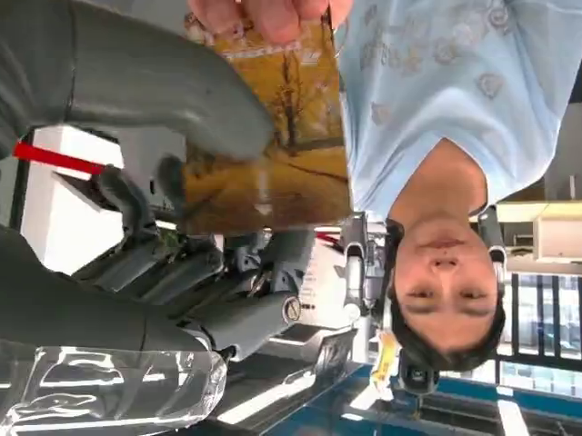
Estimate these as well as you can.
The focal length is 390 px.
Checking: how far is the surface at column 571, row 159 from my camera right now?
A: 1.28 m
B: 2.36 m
B
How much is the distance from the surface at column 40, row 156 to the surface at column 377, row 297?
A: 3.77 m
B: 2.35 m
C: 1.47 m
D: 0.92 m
C
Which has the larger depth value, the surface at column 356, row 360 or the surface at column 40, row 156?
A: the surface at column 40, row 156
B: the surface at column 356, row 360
B
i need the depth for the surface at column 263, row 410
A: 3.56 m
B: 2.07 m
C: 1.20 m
A
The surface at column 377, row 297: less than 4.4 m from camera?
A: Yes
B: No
A
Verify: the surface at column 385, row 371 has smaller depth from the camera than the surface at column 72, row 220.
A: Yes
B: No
A
